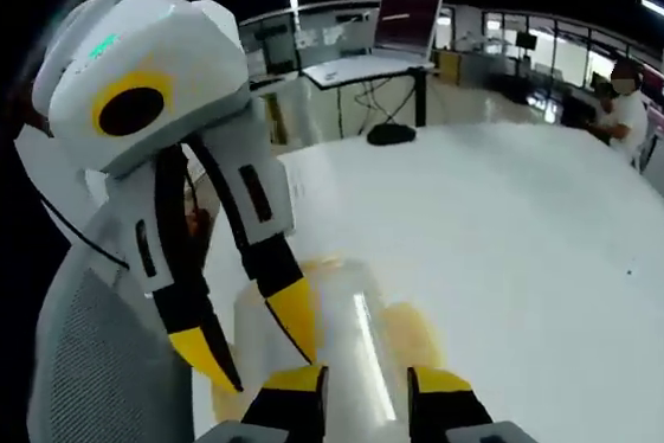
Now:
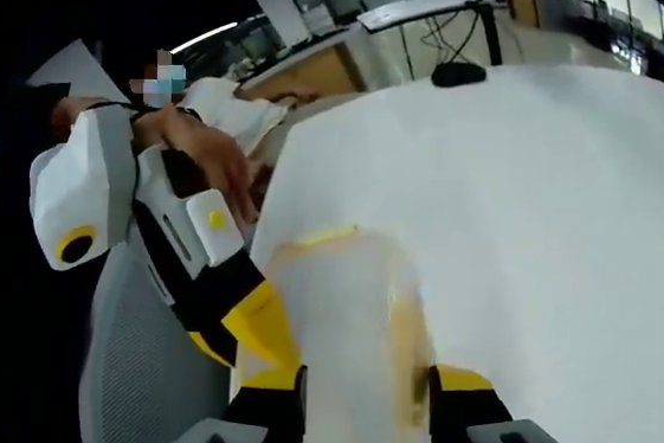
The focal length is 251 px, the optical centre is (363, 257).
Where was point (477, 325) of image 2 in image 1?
[436, 334]
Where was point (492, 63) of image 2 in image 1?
[418, 123]
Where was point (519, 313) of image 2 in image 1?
[467, 321]
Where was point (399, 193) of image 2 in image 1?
[350, 237]
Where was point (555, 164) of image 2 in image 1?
[479, 208]
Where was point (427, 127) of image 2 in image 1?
[368, 180]
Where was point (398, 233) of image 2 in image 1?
[354, 270]
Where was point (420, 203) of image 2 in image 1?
[370, 244]
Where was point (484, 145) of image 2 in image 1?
[419, 196]
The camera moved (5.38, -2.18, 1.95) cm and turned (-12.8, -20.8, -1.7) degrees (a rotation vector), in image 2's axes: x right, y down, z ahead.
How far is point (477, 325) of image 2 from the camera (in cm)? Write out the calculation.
In image 1: (436, 334)
Lens distortion: too large to triangulate
Depth by eye ≈ 16.5 cm
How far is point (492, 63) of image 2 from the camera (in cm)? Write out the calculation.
In image 1: (418, 123)
Lens distortion: too large to triangulate
Depth by eye ≈ 47.1 cm
